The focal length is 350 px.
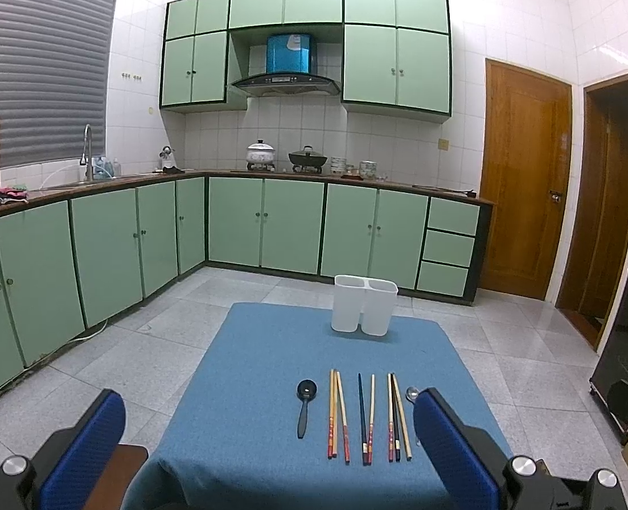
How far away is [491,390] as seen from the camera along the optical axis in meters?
1.437

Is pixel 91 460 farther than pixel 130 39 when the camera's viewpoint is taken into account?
No

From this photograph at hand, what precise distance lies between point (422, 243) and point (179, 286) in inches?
68.56

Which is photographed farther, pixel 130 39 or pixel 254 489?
pixel 130 39

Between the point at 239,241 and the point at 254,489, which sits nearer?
the point at 254,489

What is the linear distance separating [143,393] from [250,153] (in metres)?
2.042

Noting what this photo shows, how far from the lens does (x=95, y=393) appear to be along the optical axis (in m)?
1.130

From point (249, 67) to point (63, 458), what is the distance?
10.858 feet

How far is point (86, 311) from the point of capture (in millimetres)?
1481

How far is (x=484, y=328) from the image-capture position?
2110 mm

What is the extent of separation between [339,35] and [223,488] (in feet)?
9.645

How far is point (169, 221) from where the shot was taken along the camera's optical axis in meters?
2.172

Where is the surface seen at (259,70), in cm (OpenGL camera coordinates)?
(-43.6, 167.8, -281.4)

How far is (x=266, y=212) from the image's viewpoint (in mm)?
2593

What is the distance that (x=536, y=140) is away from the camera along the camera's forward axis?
2.497 metres

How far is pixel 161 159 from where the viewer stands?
2.681m

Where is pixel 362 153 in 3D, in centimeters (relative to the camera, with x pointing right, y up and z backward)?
(41.9, 85.5, -285.9)

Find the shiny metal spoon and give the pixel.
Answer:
[412,393]
